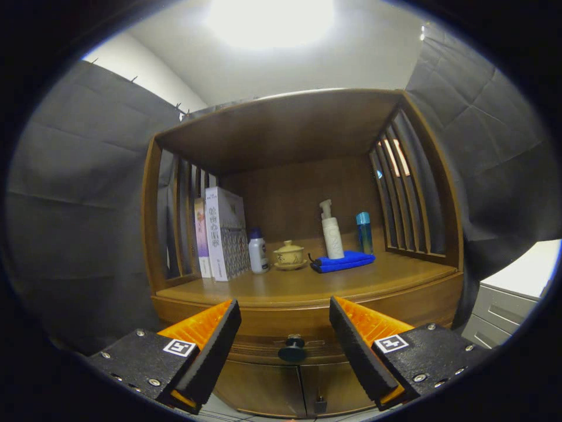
Estimate the camera's range to the small white bottle at <257, 252>. Use inches. Use a full sentence. Don't guess: give none if it isn't shown.

Relative to the camera, the small white bottle at <257, 252> sits at a depth of 18 inches.

So how far away from us is the lidded teacup in this picture (inches)? Use a full sentence. Don't guess: give none if it isn't shown.

Measured from the camera, the lidded teacup is 18 inches away.

What's the camera's distance to the spot at pixel <252, 214> (inches)? Use a full sentence.

The distance from the camera to the spot at pixel <252, 214> comes out to 25 inches.

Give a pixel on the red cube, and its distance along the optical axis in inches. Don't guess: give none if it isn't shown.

none

Depth comparison between the spot at pixel <184, 344> and the spot at pixel <400, 95>: which is farther? Use a full sentence.

Of the spot at pixel <184, 344> and the spot at pixel <400, 95>, the one with the larger depth is the spot at pixel <400, 95>.

Range to the folded blue cloth (inches)? Use a full sentence. Don't guess: give none if it isn't shown.

The folded blue cloth appears at a camera distance of 16 inches.

